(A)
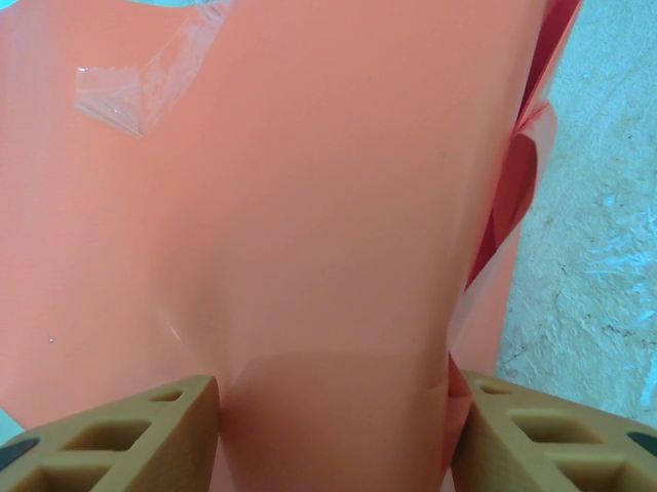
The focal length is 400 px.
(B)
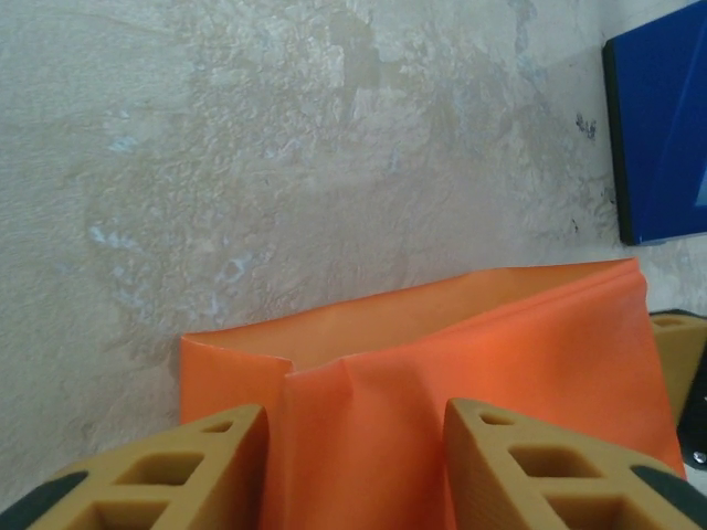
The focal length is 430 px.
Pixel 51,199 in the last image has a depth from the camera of 3.9 inches.
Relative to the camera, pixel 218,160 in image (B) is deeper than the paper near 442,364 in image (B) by 1.3 inches.
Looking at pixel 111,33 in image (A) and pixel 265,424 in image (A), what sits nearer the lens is pixel 265,424 in image (A).
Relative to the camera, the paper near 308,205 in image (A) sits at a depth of 3.4 inches.
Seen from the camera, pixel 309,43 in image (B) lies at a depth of 5.9 inches.
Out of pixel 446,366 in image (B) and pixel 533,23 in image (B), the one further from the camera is pixel 533,23 in image (B).
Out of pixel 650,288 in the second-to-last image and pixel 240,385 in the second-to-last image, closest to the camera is pixel 240,385 in the second-to-last image.
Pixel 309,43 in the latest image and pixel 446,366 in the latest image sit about 4.7 inches from each other.
